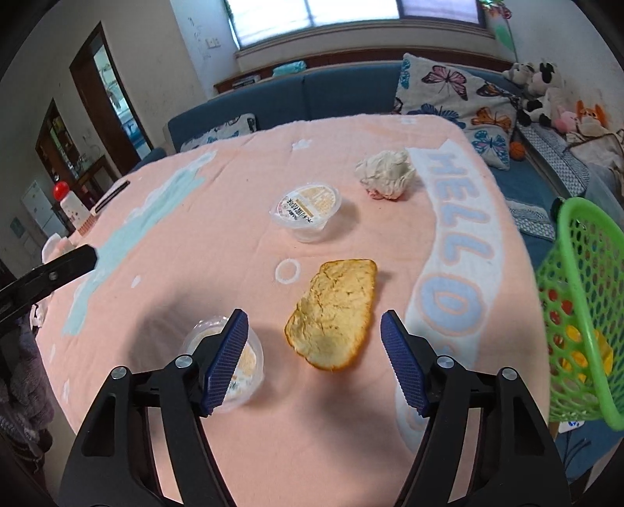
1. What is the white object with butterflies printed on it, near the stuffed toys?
It is a cushion.
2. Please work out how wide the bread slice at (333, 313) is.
55 millimetres
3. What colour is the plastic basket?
The plastic basket is green.
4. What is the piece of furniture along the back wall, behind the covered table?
A sofa.
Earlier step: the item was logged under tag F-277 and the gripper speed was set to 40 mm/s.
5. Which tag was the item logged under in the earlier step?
The item was logged under tag F-277.
